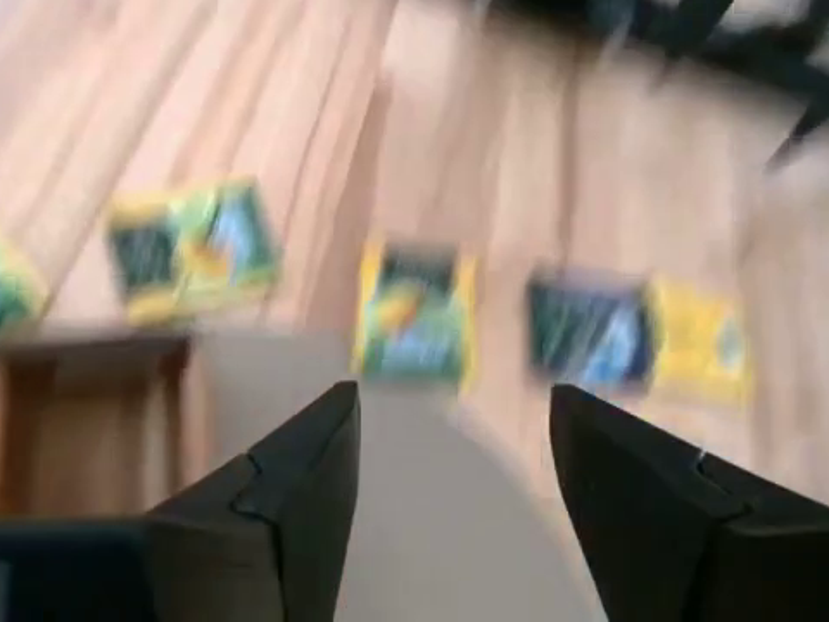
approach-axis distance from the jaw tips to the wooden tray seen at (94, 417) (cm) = 11
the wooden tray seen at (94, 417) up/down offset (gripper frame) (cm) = 7 down
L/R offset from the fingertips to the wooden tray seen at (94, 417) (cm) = 14 to the left
